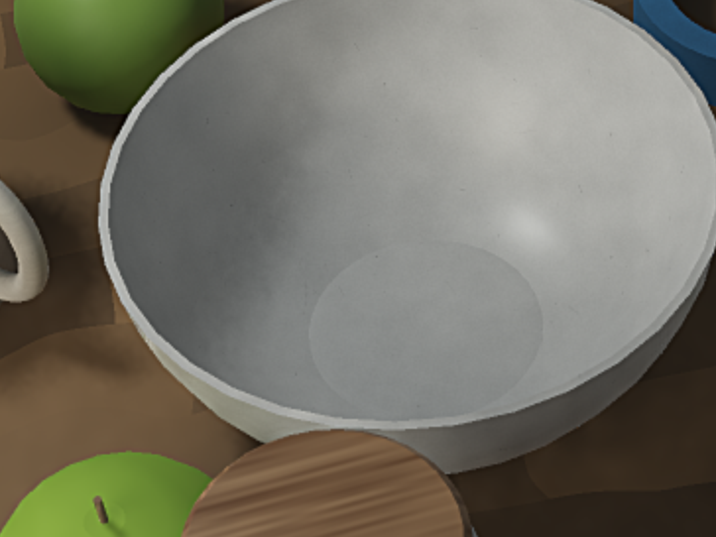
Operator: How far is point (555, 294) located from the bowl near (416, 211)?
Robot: I get 6.3 centimeters.
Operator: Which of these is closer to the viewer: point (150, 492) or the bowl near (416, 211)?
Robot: Point (150, 492) sits closer.
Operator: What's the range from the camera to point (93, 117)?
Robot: Depth: 80.1 centimeters.
